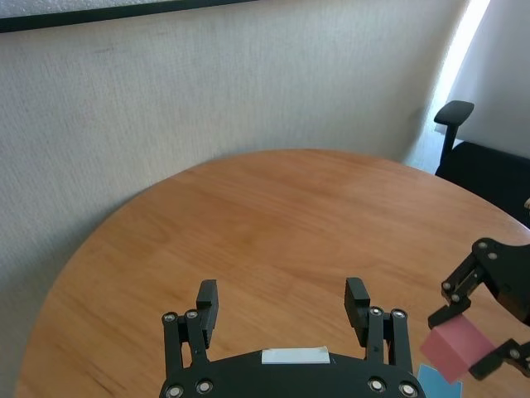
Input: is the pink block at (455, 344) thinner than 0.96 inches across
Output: Nope
